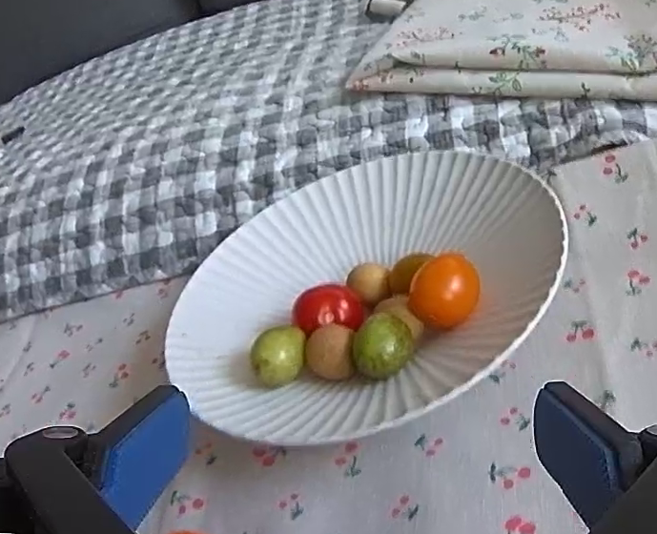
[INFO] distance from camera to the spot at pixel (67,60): 995 millimeters
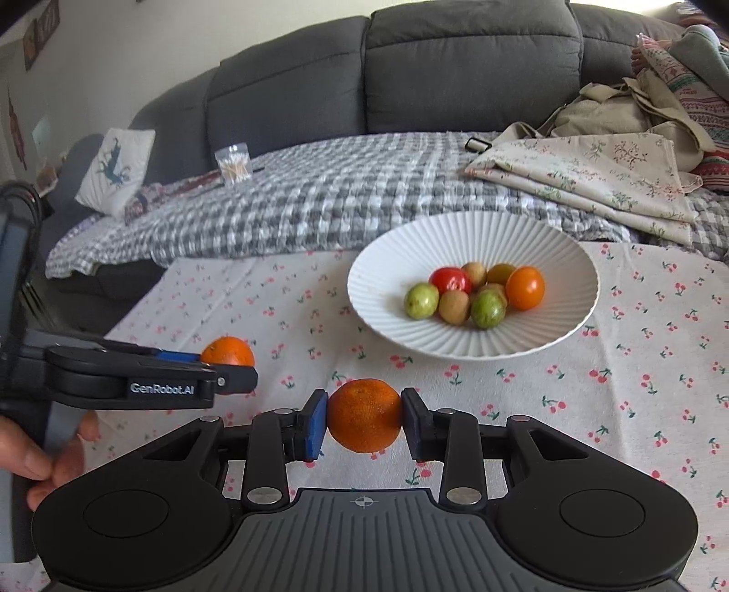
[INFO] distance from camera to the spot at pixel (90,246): 725 millimeters
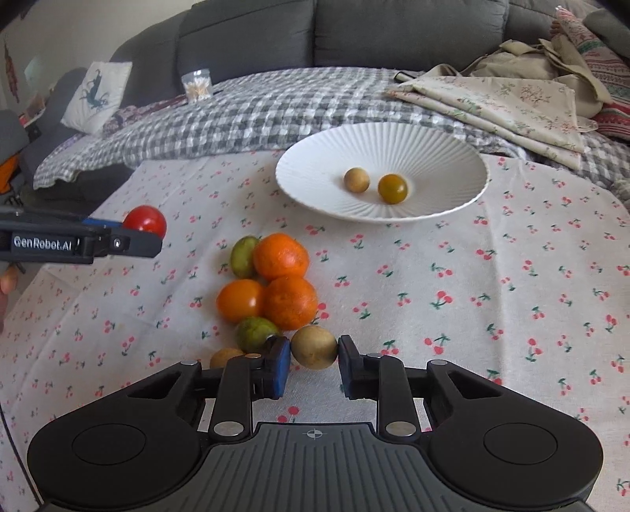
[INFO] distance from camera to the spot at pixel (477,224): 247 millimeters
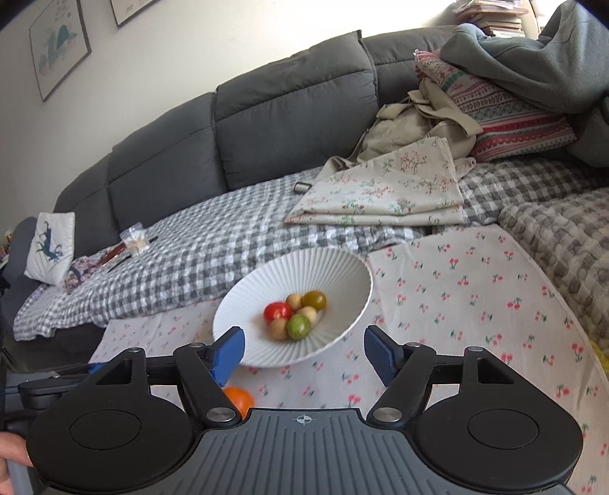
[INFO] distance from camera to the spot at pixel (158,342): 441 millimeters
